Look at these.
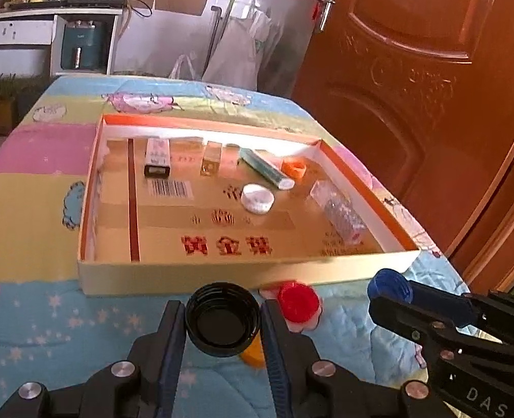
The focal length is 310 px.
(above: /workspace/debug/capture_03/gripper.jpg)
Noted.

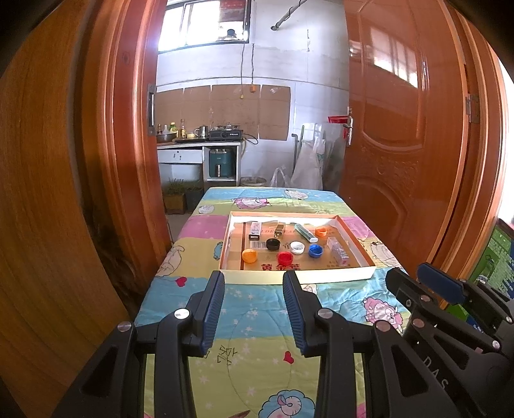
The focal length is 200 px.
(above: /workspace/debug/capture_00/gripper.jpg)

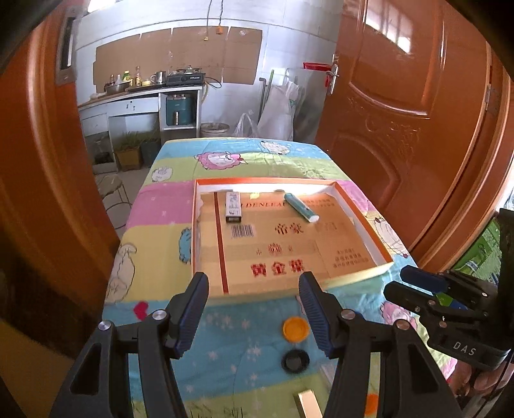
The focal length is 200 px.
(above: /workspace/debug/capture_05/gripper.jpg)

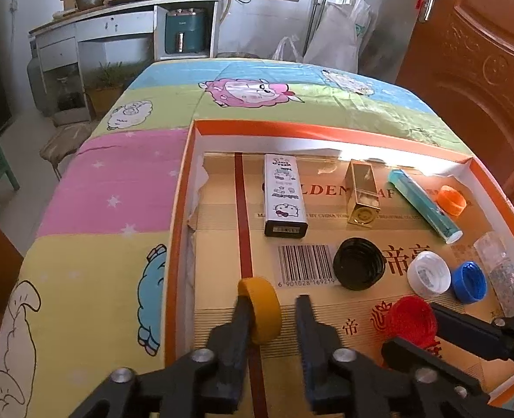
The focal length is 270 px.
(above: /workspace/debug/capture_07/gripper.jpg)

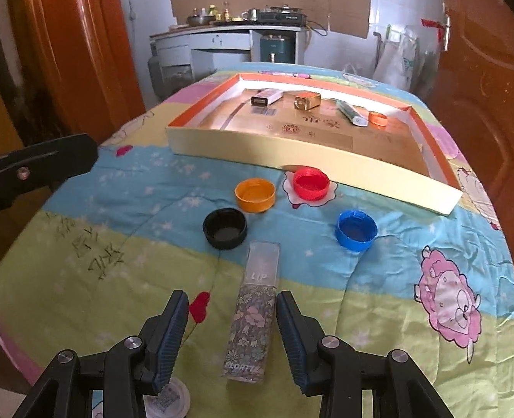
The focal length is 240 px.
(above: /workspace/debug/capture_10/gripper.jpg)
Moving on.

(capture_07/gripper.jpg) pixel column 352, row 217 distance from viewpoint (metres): 0.172
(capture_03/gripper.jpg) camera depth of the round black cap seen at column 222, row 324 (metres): 0.120
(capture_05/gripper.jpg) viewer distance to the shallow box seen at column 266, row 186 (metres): 0.384
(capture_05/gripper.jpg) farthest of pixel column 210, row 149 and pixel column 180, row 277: pixel column 210, row 149
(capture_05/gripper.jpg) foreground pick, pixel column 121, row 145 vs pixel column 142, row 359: pixel column 142, row 359
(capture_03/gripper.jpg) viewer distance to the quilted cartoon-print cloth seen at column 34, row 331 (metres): 0.140
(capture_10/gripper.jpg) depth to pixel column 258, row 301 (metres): 0.113
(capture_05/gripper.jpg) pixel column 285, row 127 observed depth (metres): 1.360
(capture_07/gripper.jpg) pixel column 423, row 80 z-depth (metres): 0.707
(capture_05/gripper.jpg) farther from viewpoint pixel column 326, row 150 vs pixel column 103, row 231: pixel column 326, row 150
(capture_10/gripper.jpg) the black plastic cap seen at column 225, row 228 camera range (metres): 0.164
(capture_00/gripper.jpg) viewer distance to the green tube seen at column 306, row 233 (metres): 0.461
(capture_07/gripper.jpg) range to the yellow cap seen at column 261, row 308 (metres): 0.104
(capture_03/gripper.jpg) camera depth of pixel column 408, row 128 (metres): 0.703
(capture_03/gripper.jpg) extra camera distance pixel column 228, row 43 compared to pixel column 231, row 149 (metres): 1.074
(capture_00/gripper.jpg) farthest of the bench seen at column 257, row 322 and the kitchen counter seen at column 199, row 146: kitchen counter
